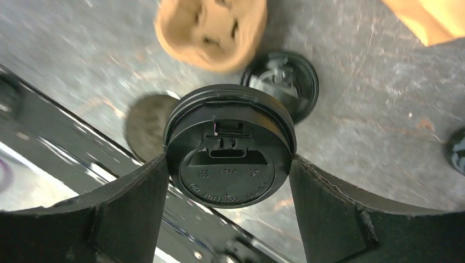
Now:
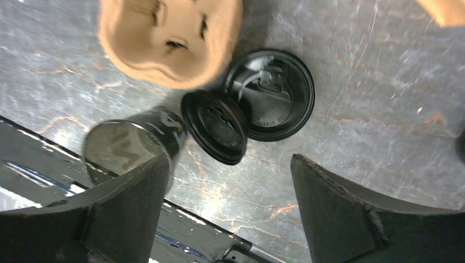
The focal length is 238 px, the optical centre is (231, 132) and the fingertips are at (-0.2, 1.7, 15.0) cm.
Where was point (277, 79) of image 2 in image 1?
[289, 78]
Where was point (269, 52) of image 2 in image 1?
[284, 54]
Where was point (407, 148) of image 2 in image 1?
[400, 149]
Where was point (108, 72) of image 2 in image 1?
[147, 65]
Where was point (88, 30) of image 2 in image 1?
[137, 29]
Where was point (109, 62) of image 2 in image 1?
[149, 56]
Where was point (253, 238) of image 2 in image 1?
[256, 231]
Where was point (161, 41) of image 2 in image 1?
[199, 38]
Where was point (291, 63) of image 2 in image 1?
[302, 66]
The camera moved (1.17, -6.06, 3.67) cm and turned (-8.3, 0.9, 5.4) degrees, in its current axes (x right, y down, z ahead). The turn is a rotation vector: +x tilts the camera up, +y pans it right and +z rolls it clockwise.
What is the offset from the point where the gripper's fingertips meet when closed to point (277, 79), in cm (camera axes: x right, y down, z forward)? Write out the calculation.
Match in image 1: (289, 78)
Lens distortion: small
Without the rotation = (289, 78) rotated by (8.3, -0.9, -5.4) degrees = (280, 35)
Disparity in y = 35 - 79 = -44 px
Pixels from centre = 35 - 132 = -97 px
Depth = (focal length * move down - pixels from centre * move ahead) / disparity = (238 * (-6.06) - (-97) * 3.67) / (-44) = (-1442.28 - (-355.99)) / (-44) = -1086.29 / (-44) = 24.7 cm
Right of the camera = (x - centre x) * depth / focal length = (277 - 231) * 24.7 / 238 = 4.8 cm
Down from the camera = (y - centre y) * depth / focal length = (79 - 132) * 24.7 / 238 = -5.5 cm
Offset = (right, down, depth) - fingertips = (4.8, -5.5, 24.7) - (-0.2, 1.7, 15.0) = (5.0, -7.2, 9.7) cm
Is that point where the fingertips would close? no
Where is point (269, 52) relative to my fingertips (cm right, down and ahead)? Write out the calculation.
Match in image 1: (284, 54)
Lens distortion: small
Without the rotation = (284, 54) rotated by (8.3, -0.9, -5.4) degrees = (274, 9)
Disparity in y = 9 - 52 = -43 px
Pixels from centre = 9 - 132 = -123 px
Depth = (focal length * move down - pixels from centre * move ahead) / disparity = (238 * (-6.06) - (-123) * 3.67) / (-43) = (-1442.28 - (-451.41)) / (-43) = -990.87 / (-43) = 23.0 cm
Right of the camera = (x - centre x) * depth / focal length = (269 - 231) * 23.0 / 238 = 3.7 cm
Down from the camera = (y - centre y) * depth / focal length = (52 - 132) * 23.0 / 238 = -7.7 cm
Offset = (right, down, depth) - fingertips = (3.7, -7.7, 23.0) - (-0.2, 1.7, 15.0) = (3.9, -9.4, 8.0) cm
Is that point where the fingertips would close? no
